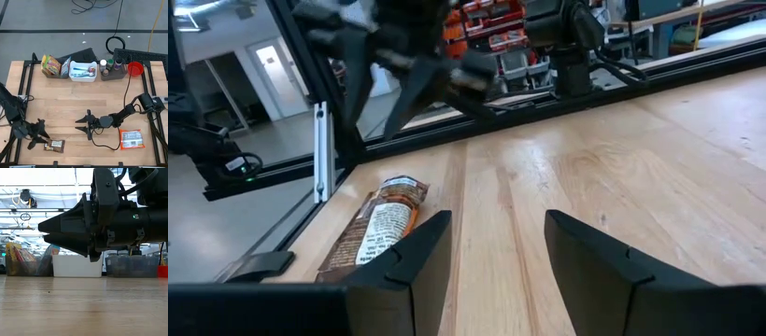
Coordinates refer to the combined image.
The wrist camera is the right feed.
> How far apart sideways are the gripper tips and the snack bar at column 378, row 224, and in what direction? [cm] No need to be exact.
left 9 centimetres
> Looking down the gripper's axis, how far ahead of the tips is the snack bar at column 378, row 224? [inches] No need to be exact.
approximately 5 inches
